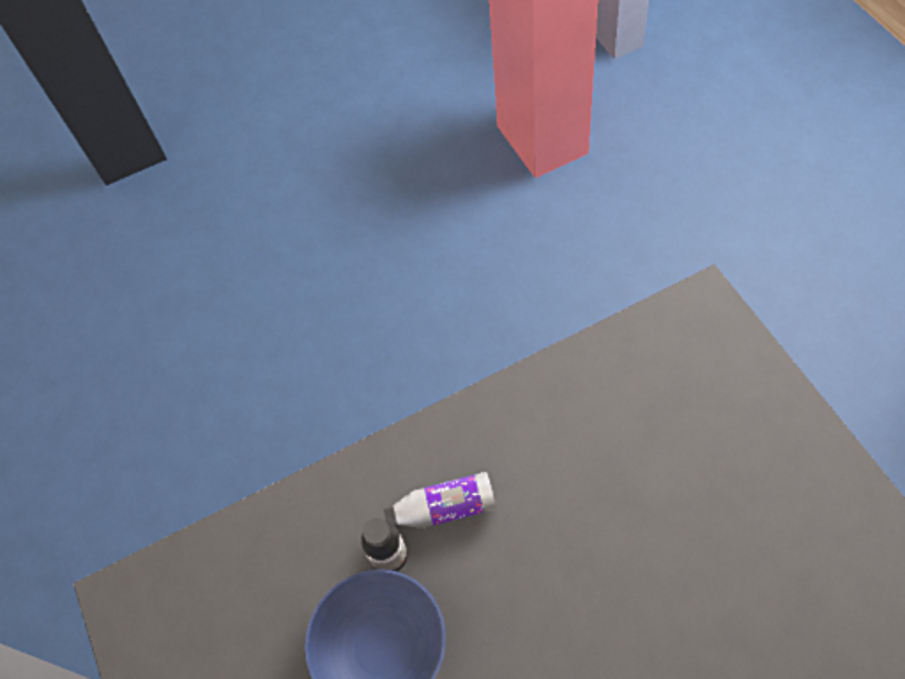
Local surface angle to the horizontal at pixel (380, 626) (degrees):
1°
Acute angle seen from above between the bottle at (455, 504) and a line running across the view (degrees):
13°
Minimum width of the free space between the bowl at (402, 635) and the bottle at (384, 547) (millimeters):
7 mm
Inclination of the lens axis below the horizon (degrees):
60°
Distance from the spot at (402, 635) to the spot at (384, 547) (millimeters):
116 mm
